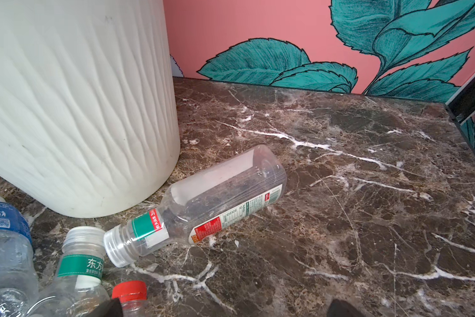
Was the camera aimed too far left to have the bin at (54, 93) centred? No
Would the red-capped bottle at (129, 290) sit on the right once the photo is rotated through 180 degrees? Yes
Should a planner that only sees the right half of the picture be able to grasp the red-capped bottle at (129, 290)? No
